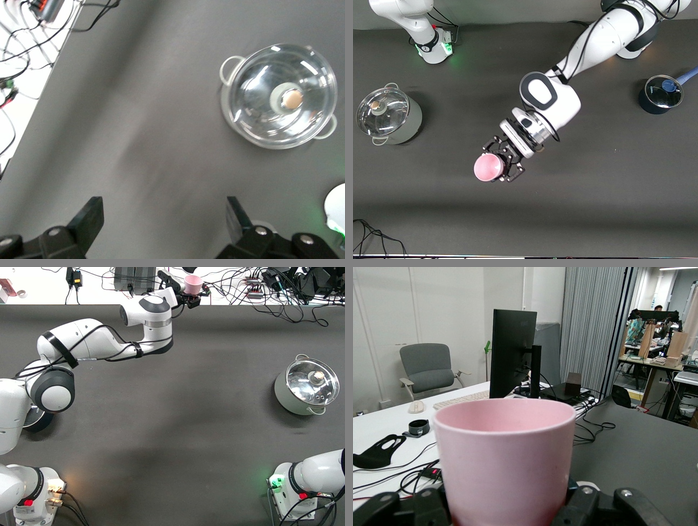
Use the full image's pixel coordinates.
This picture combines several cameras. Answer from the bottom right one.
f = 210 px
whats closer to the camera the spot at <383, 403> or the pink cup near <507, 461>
The pink cup near <507, 461>.
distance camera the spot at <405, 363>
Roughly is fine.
1.8 meters.
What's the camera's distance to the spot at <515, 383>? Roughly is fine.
0.9 meters.
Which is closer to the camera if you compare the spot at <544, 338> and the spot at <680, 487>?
The spot at <680, 487>.
